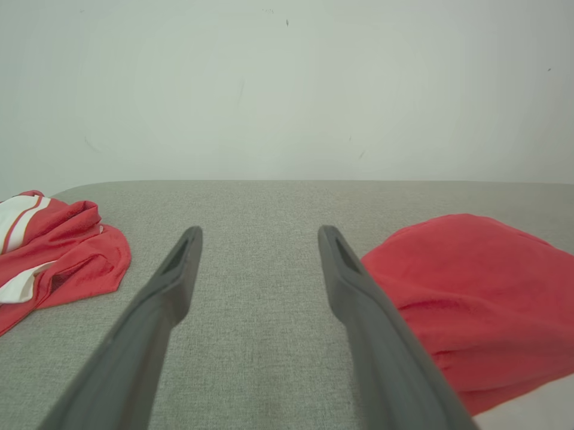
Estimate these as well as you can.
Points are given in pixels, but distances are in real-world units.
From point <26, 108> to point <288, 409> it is 0.69 m.
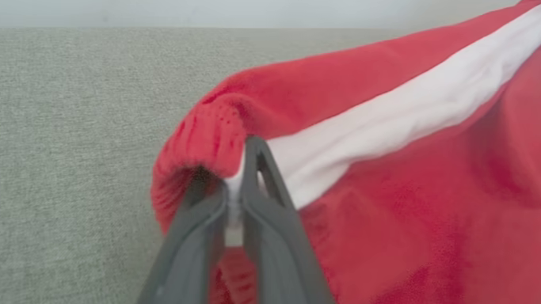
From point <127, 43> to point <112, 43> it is 0.01 m.
